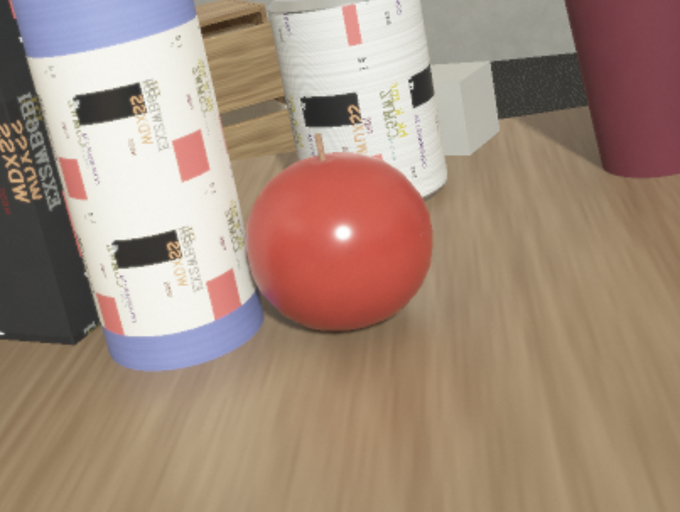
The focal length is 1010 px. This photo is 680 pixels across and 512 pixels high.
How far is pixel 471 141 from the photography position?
22.27 inches

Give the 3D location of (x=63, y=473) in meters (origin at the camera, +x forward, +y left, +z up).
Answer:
(0.330, 0.091, -0.072)

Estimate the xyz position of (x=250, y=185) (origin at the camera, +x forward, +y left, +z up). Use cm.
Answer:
(58.8, 5.2, 4.1)

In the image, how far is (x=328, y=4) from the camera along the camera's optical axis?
0.46 metres

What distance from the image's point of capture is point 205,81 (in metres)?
0.37

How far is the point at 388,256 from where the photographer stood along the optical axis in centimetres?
36.0

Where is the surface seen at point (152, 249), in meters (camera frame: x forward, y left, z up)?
(0.368, 0.069, 0.002)

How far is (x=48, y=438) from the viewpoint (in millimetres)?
353

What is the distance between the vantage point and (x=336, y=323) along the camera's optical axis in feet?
1.22

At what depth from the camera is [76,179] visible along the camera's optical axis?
364 mm

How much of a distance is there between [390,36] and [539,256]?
12.5 centimetres

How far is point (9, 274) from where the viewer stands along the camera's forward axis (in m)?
0.42

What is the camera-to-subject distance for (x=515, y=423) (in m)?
0.32
